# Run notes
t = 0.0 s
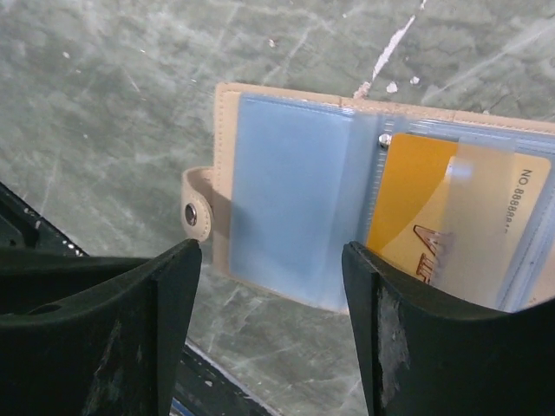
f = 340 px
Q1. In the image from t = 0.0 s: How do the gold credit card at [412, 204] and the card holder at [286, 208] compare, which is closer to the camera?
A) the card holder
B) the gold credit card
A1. B

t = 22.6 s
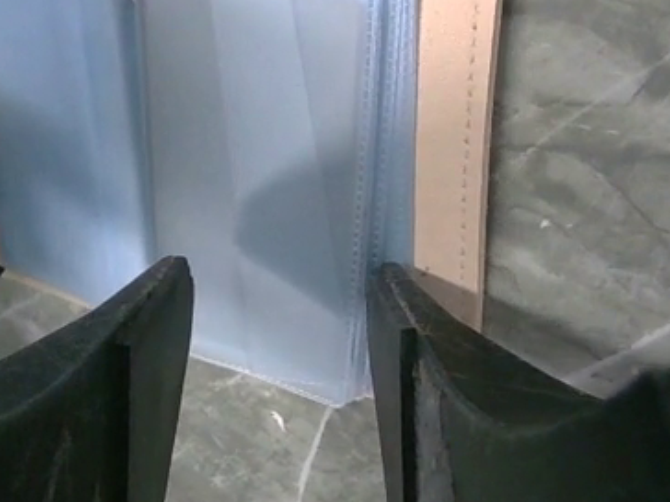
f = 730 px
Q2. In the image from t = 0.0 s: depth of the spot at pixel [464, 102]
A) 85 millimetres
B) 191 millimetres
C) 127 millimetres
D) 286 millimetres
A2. C

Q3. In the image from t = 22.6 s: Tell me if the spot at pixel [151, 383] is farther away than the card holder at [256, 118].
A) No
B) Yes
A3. A

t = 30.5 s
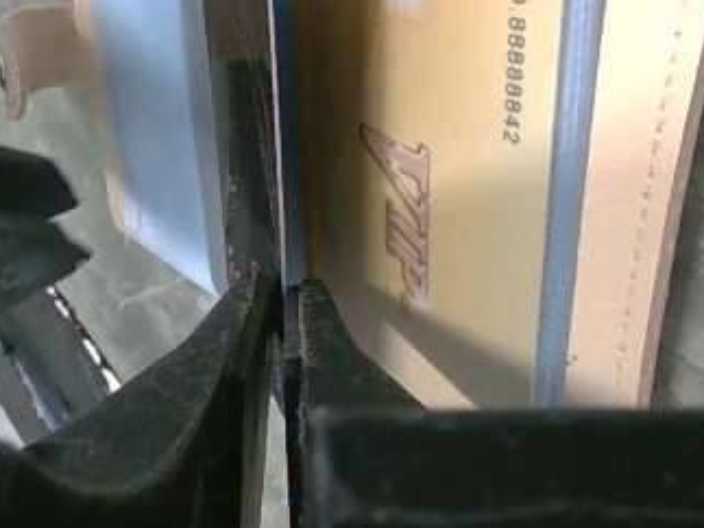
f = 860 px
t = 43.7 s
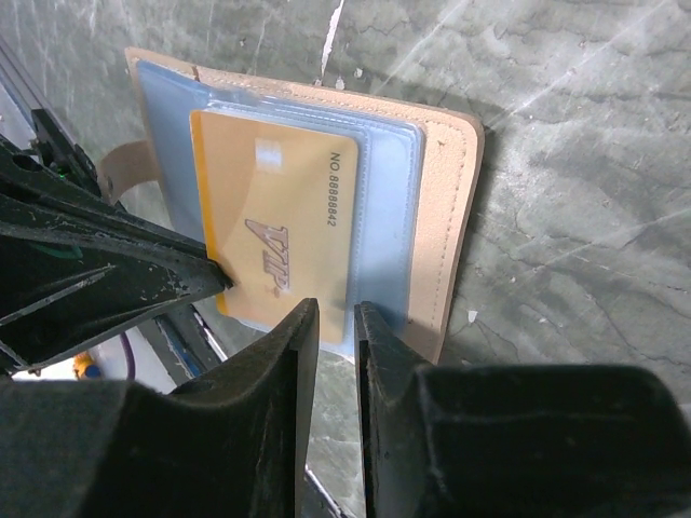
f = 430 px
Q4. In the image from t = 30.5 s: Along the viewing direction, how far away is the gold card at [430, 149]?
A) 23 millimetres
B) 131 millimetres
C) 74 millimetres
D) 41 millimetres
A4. B

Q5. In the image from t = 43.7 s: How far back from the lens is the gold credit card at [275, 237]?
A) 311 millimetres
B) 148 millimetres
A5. B

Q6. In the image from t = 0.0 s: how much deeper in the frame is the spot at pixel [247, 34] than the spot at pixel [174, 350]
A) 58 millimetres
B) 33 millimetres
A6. B

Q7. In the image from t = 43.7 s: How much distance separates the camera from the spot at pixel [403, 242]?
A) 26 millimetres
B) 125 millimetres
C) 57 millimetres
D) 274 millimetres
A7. B

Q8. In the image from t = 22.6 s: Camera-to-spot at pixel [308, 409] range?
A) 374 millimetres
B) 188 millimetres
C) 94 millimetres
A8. B

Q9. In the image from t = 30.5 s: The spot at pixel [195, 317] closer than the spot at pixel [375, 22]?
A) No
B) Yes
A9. A

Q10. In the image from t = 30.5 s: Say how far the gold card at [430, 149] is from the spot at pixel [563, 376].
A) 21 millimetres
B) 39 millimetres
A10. B

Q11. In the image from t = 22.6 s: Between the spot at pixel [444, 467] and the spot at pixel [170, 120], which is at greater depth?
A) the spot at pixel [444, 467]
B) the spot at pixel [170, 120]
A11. B

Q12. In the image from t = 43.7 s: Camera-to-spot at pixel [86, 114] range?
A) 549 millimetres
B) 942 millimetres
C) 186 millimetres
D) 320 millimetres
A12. D

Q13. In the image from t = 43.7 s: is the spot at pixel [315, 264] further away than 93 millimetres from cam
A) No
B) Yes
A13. B

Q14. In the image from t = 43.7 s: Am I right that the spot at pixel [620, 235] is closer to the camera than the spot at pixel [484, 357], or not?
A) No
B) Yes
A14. B

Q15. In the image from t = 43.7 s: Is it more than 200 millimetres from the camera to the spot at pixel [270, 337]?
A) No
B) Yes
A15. A

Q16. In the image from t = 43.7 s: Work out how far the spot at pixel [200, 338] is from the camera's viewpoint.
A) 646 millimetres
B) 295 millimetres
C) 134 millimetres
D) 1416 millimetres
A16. B

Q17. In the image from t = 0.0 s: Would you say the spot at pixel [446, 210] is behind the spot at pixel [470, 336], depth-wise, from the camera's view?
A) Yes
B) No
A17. A

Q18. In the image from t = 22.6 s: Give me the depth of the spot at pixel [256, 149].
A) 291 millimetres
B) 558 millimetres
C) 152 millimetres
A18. C

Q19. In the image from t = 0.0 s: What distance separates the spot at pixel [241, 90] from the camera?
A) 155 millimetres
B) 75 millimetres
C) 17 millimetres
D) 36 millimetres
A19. A

